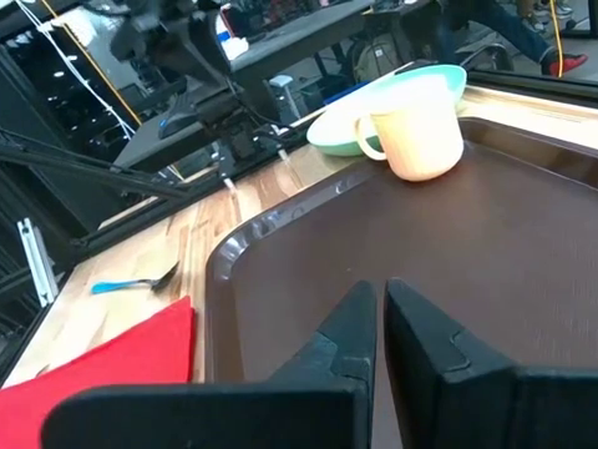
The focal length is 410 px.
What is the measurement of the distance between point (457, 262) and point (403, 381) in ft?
0.852

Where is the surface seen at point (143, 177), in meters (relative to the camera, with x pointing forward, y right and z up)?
(0.749, -0.273, 0.083)

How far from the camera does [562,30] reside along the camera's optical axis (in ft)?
10.093

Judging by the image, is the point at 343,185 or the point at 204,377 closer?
the point at 204,377

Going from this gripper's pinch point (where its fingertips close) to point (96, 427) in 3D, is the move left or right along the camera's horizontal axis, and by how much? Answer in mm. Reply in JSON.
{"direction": "left", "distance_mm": 39}

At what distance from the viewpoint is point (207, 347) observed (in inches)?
13.87

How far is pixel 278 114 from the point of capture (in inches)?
41.64

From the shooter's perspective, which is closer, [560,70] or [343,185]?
[343,185]

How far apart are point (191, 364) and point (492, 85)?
21.08 inches

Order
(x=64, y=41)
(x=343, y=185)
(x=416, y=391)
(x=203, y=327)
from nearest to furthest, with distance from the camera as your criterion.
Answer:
(x=416, y=391) → (x=203, y=327) → (x=343, y=185) → (x=64, y=41)

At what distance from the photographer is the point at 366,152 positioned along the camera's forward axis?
18.87 inches

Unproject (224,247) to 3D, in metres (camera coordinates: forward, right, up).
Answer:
(0.494, -0.087, -0.028)

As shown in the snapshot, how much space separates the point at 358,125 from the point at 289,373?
1.436ft

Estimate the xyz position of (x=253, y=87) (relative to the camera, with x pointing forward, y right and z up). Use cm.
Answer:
(102.4, -11.0, 34.0)

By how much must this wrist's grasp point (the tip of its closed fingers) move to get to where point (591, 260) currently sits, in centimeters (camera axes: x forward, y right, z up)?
(14.9, 17.8, -0.5)

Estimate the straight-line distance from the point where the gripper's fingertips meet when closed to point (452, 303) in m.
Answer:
0.202

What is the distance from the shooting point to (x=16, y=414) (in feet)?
1.375

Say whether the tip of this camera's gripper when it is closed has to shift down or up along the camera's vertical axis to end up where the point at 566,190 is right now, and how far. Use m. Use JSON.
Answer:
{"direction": "up", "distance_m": 0.048}

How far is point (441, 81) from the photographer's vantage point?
15.97 inches

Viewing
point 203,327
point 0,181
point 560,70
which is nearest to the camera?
point 203,327

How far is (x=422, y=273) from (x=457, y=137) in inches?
7.21

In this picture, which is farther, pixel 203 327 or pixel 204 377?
pixel 203 327

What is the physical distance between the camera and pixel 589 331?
218 millimetres

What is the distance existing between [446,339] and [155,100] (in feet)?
13.306

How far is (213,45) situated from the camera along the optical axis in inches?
21.00

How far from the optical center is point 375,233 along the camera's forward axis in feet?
1.312

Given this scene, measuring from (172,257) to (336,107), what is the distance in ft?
1.159
